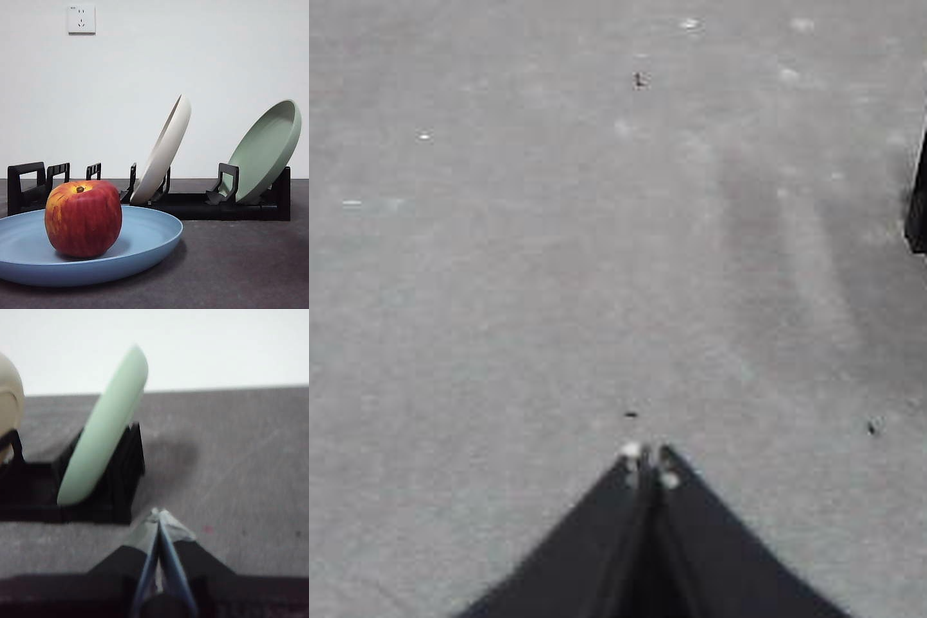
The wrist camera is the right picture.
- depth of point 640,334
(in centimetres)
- 34.3 centimetres
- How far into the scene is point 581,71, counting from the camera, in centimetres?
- 51.9 centimetres
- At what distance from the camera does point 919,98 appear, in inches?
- 19.7 inches
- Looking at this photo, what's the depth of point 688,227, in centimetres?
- 39.9 centimetres
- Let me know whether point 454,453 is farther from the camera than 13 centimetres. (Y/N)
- Y
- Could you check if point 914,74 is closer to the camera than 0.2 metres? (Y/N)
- N
